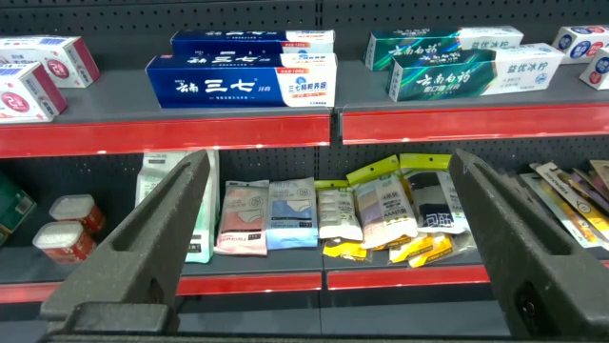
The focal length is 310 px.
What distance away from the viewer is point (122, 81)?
1.528 feet

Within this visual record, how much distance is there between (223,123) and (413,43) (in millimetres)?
298

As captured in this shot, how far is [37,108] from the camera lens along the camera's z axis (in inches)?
14.75

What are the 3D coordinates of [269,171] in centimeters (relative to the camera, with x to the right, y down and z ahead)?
(-9.7, -0.2, 85.8)

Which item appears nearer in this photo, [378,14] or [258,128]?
[258,128]

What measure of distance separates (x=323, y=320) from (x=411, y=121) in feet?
2.562

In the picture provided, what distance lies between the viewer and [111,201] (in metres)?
0.854

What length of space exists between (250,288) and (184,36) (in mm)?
533

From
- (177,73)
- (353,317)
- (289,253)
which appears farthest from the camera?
(353,317)

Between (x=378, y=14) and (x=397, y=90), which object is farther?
(x=378, y=14)

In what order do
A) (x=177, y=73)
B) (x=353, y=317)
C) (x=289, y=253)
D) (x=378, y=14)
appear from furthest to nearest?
(x=353, y=317)
(x=289, y=253)
(x=378, y=14)
(x=177, y=73)

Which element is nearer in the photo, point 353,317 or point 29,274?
point 29,274

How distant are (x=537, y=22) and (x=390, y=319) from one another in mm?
863

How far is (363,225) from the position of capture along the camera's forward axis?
0.785m

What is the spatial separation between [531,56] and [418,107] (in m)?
0.152

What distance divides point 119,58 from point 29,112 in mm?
194

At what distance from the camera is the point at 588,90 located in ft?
1.392

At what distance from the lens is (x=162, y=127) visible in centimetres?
39.2

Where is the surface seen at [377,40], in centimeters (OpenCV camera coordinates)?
(10.5, -19.1, 45.3)

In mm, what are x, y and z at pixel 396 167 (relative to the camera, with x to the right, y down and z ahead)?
(241, -12, 828)

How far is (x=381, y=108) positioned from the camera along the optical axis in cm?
40.9

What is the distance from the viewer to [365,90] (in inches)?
17.39

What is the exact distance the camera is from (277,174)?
866 millimetres
